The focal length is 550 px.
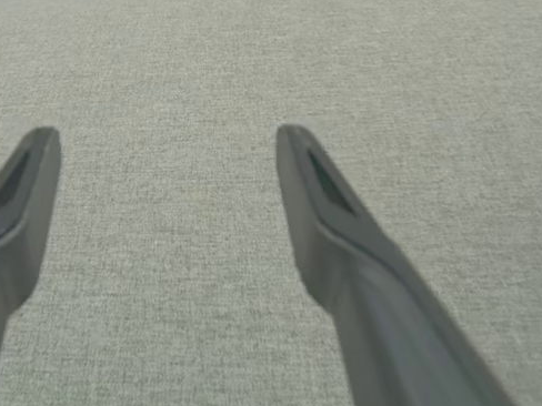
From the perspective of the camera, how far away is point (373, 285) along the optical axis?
78 mm

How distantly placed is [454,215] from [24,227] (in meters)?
0.194

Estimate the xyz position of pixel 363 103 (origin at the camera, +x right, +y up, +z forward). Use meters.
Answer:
(0.046, 0.050, 0.283)

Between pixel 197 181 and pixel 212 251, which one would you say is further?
pixel 197 181

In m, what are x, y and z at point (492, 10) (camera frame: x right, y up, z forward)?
(0.135, 0.119, 0.352)

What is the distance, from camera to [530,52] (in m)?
0.316

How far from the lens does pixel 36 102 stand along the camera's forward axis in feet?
0.937

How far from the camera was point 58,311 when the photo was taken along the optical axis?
20.3 cm

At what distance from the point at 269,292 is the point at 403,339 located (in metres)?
0.142

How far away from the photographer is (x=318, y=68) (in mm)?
305

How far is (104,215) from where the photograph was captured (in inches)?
9.16

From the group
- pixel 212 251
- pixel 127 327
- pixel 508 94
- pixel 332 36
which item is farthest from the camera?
pixel 332 36

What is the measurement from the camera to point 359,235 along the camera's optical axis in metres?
0.084

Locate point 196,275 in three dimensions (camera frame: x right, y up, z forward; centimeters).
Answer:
(-2.9, -2.8, 21.5)

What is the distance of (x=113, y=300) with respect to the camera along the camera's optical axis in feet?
0.681

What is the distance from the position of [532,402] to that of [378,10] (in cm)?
24.3

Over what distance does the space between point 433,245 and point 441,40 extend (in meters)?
0.150

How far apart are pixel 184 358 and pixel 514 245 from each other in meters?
0.129

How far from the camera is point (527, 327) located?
210 mm

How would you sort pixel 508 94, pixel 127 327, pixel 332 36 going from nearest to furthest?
pixel 127 327
pixel 508 94
pixel 332 36

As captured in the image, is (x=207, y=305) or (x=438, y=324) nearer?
(x=438, y=324)

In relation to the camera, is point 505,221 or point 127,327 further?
point 505,221

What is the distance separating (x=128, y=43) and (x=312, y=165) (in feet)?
0.874
